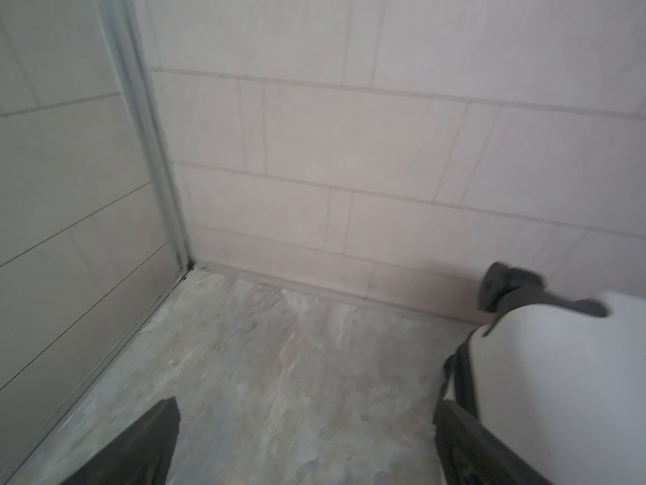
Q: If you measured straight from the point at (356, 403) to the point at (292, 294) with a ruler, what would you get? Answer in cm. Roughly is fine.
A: Approximately 22 cm.
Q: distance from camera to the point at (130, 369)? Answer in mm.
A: It's about 380 mm away.
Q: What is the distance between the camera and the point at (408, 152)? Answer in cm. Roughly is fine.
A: Somewhere near 43 cm.
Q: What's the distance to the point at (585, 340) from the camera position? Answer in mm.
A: The point at (585, 340) sits about 222 mm away.
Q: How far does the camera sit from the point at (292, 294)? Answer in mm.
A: It's about 524 mm away.
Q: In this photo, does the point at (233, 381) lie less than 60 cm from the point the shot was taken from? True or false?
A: true
